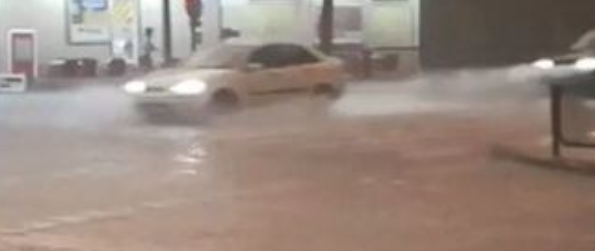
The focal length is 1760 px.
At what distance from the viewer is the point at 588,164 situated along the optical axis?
69.6 feet

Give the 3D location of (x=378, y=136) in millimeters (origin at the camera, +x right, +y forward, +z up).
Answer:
(1278, 27732, -176)

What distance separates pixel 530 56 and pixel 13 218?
48781 millimetres

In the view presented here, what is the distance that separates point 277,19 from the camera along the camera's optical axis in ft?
189

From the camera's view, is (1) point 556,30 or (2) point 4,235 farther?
(1) point 556,30

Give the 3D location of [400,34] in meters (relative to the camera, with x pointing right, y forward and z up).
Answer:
(3.64, 61.83, 3.21)

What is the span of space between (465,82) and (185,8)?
27.7 feet

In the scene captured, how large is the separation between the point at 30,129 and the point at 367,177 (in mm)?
10809

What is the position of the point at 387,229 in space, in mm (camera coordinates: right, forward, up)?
(799, 15558, -922)

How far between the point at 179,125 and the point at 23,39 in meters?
20.0

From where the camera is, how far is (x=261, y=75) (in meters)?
32.8

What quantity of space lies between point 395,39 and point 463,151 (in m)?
37.4

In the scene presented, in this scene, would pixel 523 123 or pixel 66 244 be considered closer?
pixel 66 244

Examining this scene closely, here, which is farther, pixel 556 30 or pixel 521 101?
pixel 556 30

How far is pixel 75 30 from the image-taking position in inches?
2014

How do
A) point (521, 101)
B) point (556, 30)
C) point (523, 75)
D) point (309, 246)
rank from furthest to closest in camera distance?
point (556, 30), point (523, 75), point (521, 101), point (309, 246)

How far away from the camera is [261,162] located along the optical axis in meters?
22.7

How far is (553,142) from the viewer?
74.4ft

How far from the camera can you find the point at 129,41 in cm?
5277

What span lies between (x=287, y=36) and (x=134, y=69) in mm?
7378

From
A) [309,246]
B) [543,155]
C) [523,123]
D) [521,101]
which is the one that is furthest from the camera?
[521,101]

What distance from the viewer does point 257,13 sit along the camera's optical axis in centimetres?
5695

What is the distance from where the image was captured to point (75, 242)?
49.1 ft
